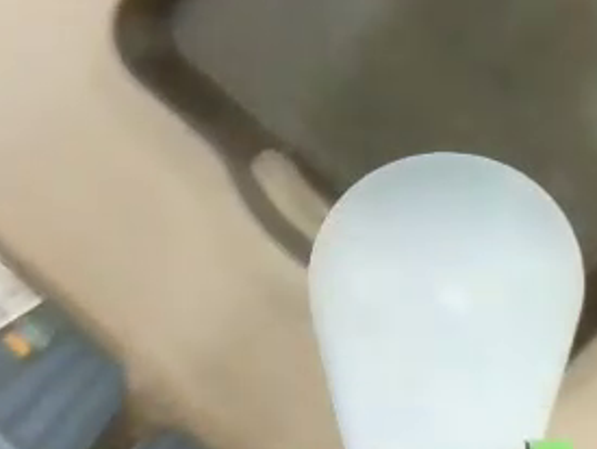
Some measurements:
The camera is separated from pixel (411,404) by 6.2 inches.
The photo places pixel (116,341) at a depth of 17.8 inches.
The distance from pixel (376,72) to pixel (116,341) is 8.5 inches.
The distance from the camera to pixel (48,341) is 16.5 inches.
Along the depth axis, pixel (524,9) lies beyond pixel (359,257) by 6.2 inches.
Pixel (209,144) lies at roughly 15.2 inches from the camera.
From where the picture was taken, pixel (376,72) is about 15.1 inches away.
